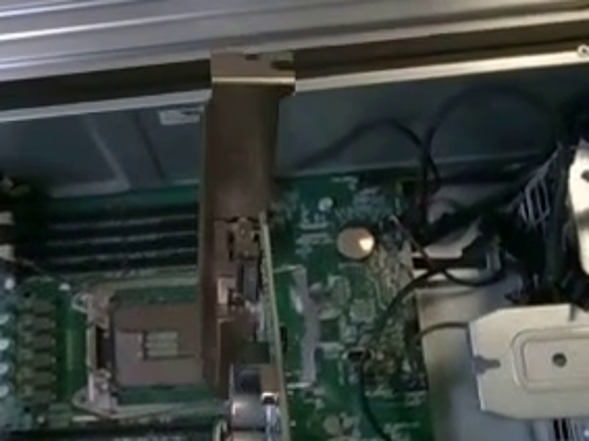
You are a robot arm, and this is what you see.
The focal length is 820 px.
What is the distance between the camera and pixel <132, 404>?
approximately 17.8 in
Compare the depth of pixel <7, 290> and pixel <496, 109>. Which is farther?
pixel <7, 290>
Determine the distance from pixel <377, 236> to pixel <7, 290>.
approximately 8.6 in
